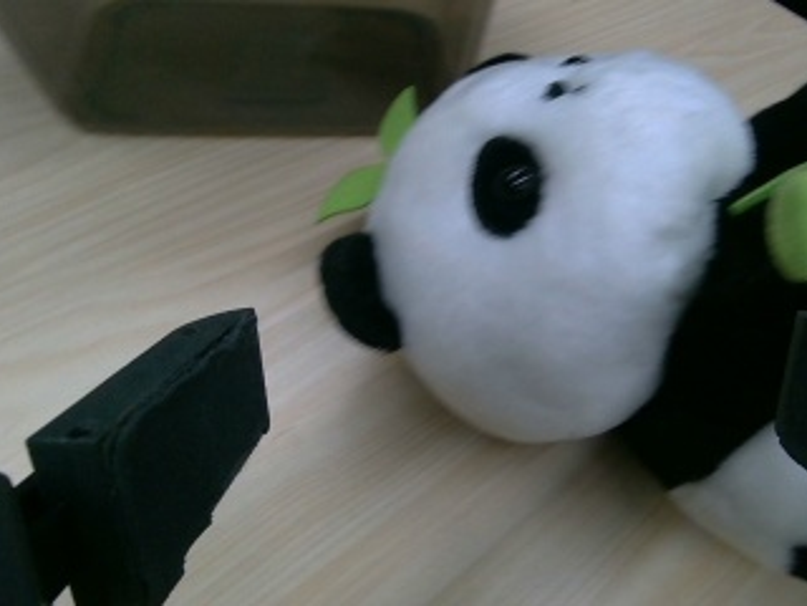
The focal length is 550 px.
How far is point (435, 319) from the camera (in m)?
0.152
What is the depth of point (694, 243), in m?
0.134
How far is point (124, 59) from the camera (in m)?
0.225
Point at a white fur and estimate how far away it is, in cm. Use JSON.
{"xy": [540, 309], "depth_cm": 13.6}
